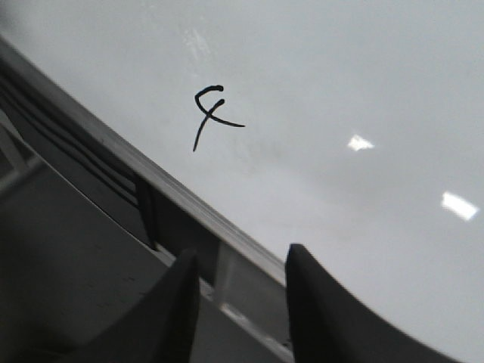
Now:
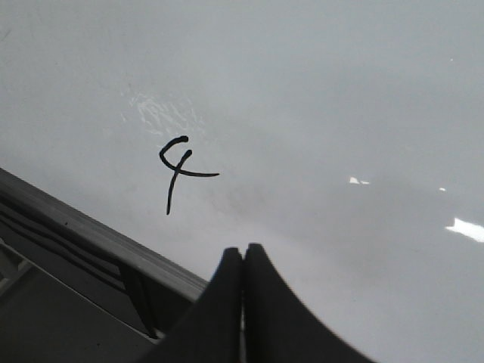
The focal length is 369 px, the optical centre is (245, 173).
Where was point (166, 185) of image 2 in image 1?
[196, 126]
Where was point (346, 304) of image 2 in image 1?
[330, 252]
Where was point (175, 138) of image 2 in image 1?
[211, 86]
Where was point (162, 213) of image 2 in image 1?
[189, 149]
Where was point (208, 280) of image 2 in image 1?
[220, 212]
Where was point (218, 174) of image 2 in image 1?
[244, 126]
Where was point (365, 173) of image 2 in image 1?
[372, 151]
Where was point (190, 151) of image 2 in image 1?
[223, 100]
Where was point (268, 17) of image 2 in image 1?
out of view
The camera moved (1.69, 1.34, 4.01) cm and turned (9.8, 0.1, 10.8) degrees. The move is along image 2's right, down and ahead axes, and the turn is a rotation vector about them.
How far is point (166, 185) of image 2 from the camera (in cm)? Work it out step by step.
Match in image 1: (196, 126)
Lens distortion: small
Corrected for the turn = (196, 126) rotated by (-9.8, -0.1, -10.8) degrees = (194, 199)
Parallax in x = 194 - 166 = 28 px
Pixels from centre = 194 - 245 = -51 px
Depth = (focal length * move right - pixels from centre * move ahead) / parallax = (369 * 1.69 - (-51) * 4.01) / 28 = (623.61 - (-204.51)) / 28 = 828.12 / 28 = 29.6 cm
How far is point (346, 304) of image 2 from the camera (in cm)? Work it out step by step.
Match in image 1: (330, 252)
Lens distortion: small
Corrected for the turn = (330, 252) rotated by (-9.8, -0.1, -10.8) degrees = (354, 302)
Parallax in x = 354 - 346 = 8 px, too small to triangulate
Depth by eye ≈ 25.2 cm
